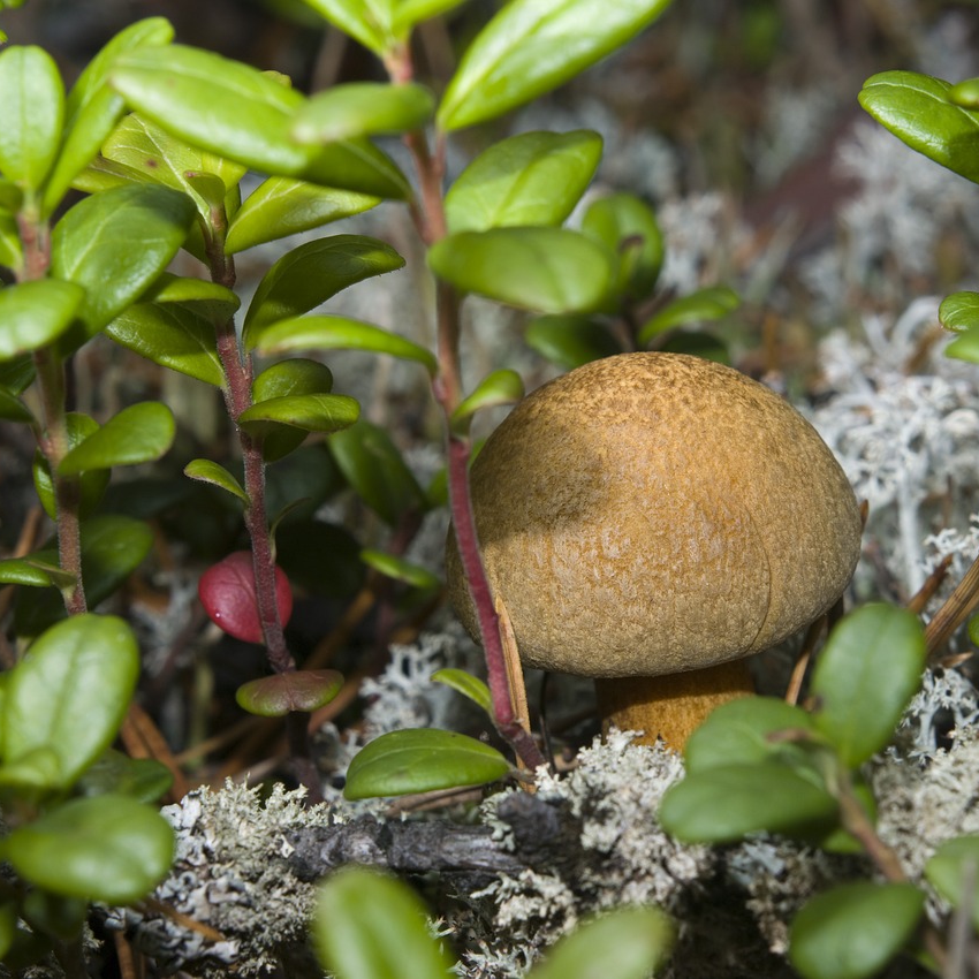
Before the grasp: does the mushroom at 658,532 fit within a 0.052 m grip aperture? Return a boolean.

True

Say the depth of the mushroom stem at 670,700. Reply in plain English.

0.184 m, roughly.

Camera-to-mushroom at 658,532 range? Reply in plain English.

Depth: 0.164 m.

